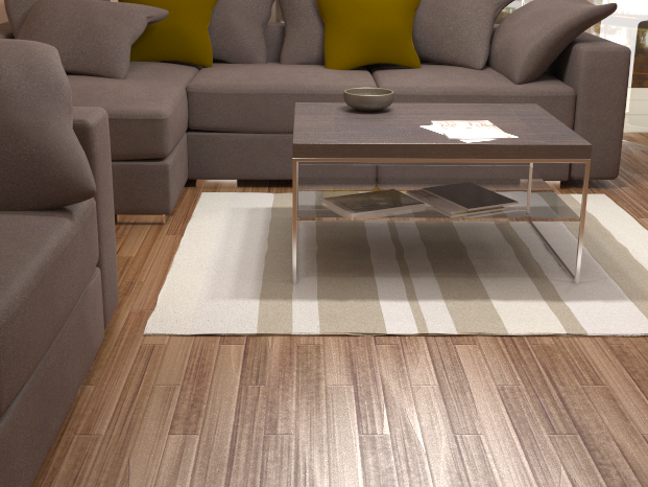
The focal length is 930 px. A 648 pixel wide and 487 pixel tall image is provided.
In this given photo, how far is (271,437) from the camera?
8.26 ft

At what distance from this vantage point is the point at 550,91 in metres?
4.76

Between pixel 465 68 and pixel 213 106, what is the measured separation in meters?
1.45

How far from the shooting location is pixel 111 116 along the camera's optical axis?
162 inches

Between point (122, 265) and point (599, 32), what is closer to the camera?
point (122, 265)

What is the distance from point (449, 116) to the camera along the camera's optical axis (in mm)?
3915

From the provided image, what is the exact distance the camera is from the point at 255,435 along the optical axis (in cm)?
252

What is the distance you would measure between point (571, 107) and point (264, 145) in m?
1.61

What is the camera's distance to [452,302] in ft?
11.2

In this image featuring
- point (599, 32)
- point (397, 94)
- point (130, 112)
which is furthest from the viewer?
point (599, 32)

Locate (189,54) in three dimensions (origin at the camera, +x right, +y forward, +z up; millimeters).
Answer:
(-779, 5314, 1090)

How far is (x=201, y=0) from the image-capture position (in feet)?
17.7

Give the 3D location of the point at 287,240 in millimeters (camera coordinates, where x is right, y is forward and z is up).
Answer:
(-160, 4052, 12)

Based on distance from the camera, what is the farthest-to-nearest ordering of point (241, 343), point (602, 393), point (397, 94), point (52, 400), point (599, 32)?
point (599, 32), point (397, 94), point (241, 343), point (602, 393), point (52, 400)

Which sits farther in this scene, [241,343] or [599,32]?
[599,32]

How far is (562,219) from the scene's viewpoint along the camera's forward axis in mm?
3526

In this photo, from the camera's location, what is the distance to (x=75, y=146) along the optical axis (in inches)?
104

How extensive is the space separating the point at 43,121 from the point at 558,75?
332 cm

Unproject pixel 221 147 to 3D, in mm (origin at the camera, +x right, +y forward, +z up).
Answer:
(-534, 4816, 499)

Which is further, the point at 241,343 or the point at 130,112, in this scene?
the point at 130,112

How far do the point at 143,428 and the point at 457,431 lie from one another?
0.86 metres

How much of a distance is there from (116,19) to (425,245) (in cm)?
206

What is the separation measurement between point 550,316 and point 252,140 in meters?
2.08
